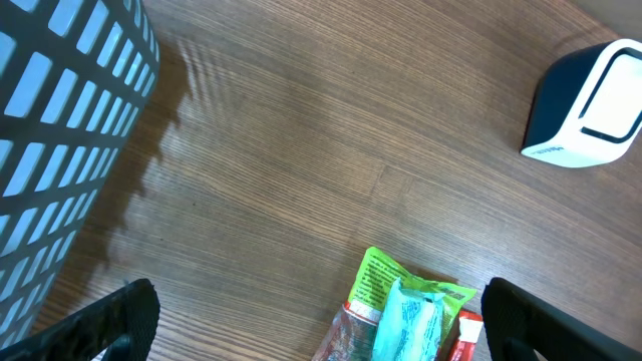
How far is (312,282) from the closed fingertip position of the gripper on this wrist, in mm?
261

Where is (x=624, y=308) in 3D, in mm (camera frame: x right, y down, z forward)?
(402, 169, 430)

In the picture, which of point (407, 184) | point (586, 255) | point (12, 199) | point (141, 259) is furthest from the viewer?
point (586, 255)

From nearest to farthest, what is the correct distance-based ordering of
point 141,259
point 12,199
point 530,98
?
point 12,199
point 141,259
point 530,98

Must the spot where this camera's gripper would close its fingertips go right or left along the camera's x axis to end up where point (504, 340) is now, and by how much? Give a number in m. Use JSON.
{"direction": "right", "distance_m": 0.048}

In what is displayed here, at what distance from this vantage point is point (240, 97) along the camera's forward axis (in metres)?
0.324

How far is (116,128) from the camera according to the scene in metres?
0.260

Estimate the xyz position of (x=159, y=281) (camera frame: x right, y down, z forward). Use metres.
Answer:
(-0.159, 0.098, 0.316)

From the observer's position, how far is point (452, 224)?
1.230 feet

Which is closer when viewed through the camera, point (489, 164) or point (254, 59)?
point (254, 59)

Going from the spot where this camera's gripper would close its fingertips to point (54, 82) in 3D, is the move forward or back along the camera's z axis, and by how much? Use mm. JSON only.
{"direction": "forward", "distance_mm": 57}

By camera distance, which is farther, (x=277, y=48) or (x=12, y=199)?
(x=277, y=48)

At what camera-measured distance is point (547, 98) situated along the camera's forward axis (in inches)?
14.19

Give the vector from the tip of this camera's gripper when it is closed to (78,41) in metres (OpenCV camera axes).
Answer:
(-0.117, -0.101, 0.060)

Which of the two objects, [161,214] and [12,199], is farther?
[161,214]

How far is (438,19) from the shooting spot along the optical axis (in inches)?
14.24

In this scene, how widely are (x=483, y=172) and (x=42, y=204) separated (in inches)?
15.90

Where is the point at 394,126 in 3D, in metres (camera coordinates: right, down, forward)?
(0.079, -0.060, 0.357)

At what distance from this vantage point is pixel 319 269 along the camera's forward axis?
346 mm

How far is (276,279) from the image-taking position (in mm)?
338

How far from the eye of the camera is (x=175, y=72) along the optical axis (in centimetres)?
31.2

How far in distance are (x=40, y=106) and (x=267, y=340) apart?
11.20 inches

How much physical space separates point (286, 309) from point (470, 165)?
26.2cm

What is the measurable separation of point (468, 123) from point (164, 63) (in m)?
0.330

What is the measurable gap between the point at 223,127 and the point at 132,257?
0.498ft

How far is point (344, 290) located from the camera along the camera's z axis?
0.352 m

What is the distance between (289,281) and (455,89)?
0.282 meters
